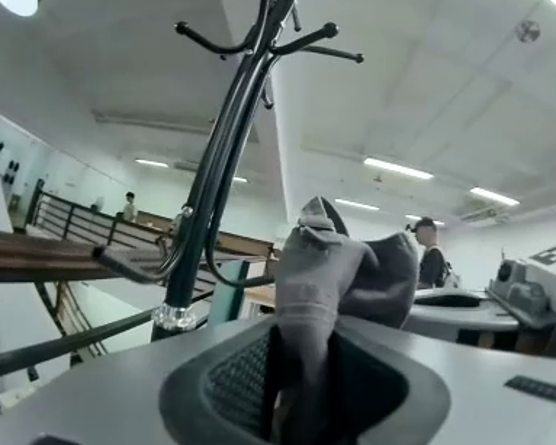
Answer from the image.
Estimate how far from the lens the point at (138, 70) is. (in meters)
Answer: The depth of the point at (138, 70) is 3.017 meters.
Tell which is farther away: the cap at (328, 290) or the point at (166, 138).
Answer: Of the pair the cap at (328, 290) and the point at (166, 138), the one farther out is the point at (166, 138).
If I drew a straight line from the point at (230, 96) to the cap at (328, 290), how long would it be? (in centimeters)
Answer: The point at (230, 96) and the cap at (328, 290) sit about 28.9 centimeters from each other.
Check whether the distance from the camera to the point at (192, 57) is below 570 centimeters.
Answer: yes
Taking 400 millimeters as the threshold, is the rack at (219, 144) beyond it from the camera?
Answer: no
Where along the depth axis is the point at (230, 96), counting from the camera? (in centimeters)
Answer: The point at (230, 96) is at a depth of 27.8 centimeters.
